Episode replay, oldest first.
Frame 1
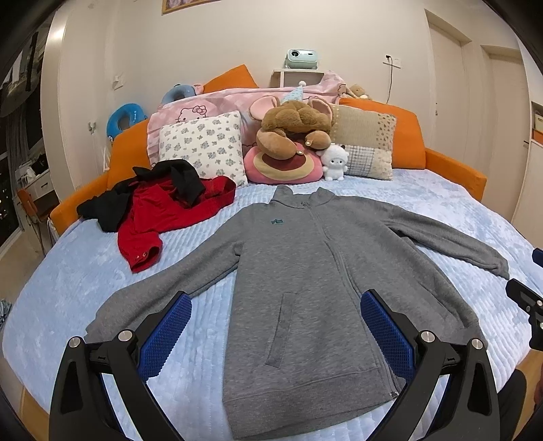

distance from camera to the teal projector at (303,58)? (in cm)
89.1
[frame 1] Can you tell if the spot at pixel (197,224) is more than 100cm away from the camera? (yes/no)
no
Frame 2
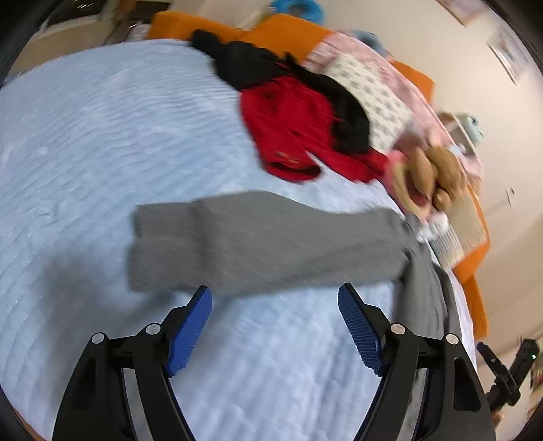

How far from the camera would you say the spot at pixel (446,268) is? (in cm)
83.6
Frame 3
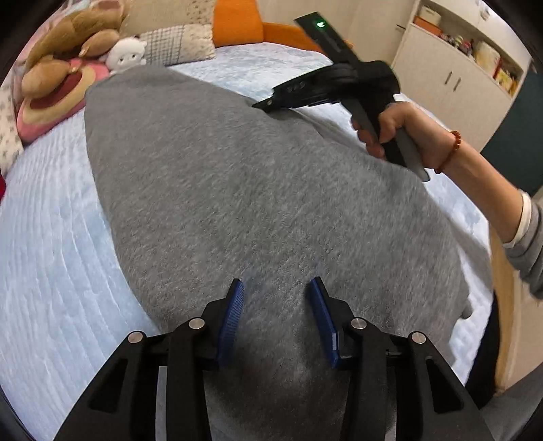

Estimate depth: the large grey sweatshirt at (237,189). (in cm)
13.9
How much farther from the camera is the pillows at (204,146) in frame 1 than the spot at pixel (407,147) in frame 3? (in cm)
62.8
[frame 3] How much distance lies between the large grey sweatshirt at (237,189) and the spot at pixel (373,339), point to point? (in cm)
11.9
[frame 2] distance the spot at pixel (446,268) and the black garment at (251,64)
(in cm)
127.2
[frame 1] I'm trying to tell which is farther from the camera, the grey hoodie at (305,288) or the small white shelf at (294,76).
small white shelf
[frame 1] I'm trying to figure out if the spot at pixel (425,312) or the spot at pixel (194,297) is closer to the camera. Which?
spot at pixel (425,312)
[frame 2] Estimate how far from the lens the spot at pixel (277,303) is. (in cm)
19.6
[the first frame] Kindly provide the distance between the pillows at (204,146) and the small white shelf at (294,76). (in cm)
69.0
